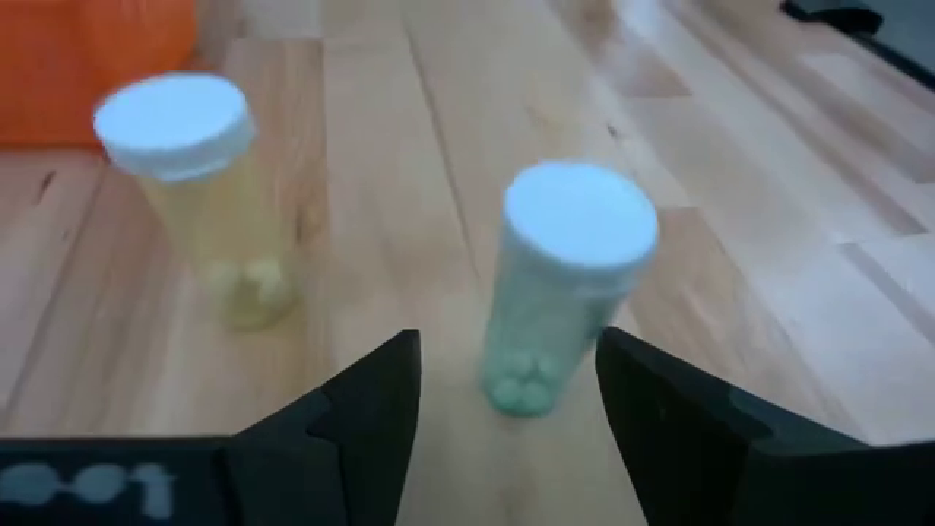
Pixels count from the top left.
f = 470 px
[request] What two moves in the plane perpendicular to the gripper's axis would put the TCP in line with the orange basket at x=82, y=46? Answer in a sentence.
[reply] It's 124 mm left and 69 mm up.
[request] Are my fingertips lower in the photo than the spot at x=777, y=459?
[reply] No.
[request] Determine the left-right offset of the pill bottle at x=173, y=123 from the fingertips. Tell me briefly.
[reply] Maybe 66 mm left.
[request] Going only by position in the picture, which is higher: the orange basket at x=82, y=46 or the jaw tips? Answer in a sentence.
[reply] In the picture, the orange basket at x=82, y=46 appears higher than the jaw tips.
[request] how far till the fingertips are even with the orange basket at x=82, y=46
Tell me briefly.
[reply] 54 mm from the fingertips.
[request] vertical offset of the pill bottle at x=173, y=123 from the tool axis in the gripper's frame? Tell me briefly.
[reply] Just 51 mm up.
